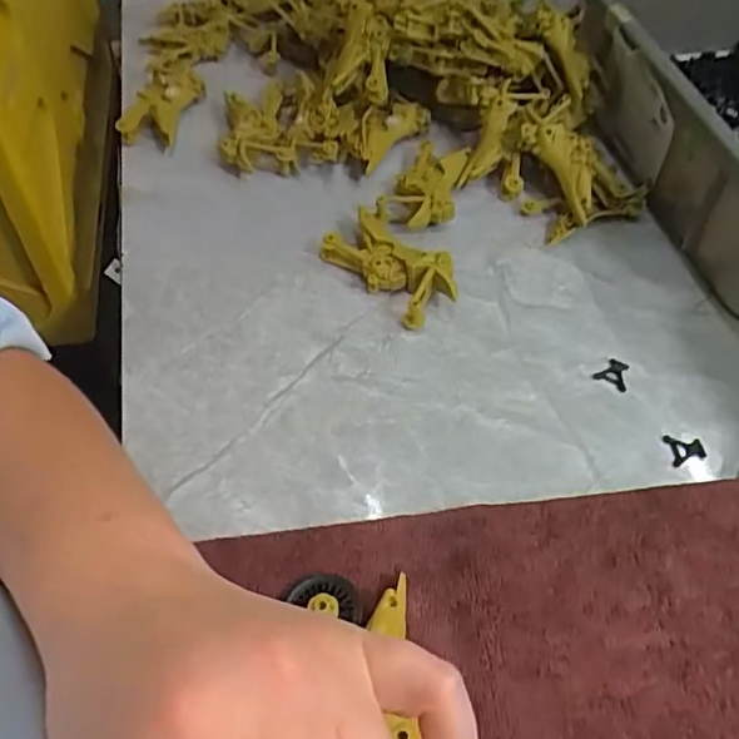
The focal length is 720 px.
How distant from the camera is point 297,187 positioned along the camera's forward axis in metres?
0.59

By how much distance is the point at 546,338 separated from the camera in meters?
0.47

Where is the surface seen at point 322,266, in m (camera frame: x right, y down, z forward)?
(-0.034, -0.074, 0.516)

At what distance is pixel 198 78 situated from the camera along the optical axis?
63.3 cm

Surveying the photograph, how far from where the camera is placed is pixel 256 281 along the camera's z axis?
0.51m

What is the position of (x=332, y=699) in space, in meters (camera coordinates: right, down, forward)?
(-0.009, 0.079, 0.172)

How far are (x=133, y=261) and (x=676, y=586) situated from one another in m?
0.40

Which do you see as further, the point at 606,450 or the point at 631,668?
the point at 606,450

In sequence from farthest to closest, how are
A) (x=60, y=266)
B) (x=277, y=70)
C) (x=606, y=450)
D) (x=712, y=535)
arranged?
(x=277, y=70) > (x=60, y=266) > (x=606, y=450) > (x=712, y=535)

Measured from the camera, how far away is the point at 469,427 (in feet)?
1.41

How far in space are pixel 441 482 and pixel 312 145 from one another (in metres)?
0.31

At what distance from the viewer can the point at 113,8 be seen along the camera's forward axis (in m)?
0.80

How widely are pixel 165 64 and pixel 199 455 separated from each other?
1.449 ft

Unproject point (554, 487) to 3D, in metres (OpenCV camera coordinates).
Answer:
(0.101, 0.065, 0.394)

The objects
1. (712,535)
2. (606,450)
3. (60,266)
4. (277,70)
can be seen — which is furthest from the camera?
(277,70)

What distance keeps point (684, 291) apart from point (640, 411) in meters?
0.11

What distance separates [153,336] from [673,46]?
1.655ft

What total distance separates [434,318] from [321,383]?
0.09m

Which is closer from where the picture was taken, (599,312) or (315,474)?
(315,474)

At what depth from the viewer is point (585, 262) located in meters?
0.51

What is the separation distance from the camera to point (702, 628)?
34.7cm

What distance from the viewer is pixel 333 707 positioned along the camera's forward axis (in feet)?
0.56

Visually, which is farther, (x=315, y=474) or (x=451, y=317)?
(x=451, y=317)
